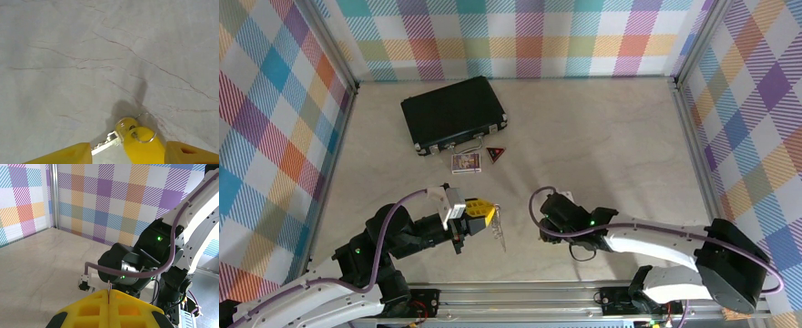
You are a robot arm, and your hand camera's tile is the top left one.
1. Looking from the camera, how much further away is the spot at 50,98 than the spot at 177,81, in centimeters? Return JSON.
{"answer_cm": 2.6}
2. I want to know how far the yellow-headed key at 144,158 is from the camera. In centimeters, please. Return JSON.
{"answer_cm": 11.9}
3. What's the z-distance of the worktop at 116,30 from the camera, in centimeters? Return JSON.
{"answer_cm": 12.9}
4. distance from the spot at 30,131 to the worktop at 116,30, in centimeters? Return JSON.
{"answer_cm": 9.4}
5. For the log: distance between the yellow-headed key at 144,158 and the spot at 177,81, in centimeters? Return JSON.
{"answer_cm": 5.0}
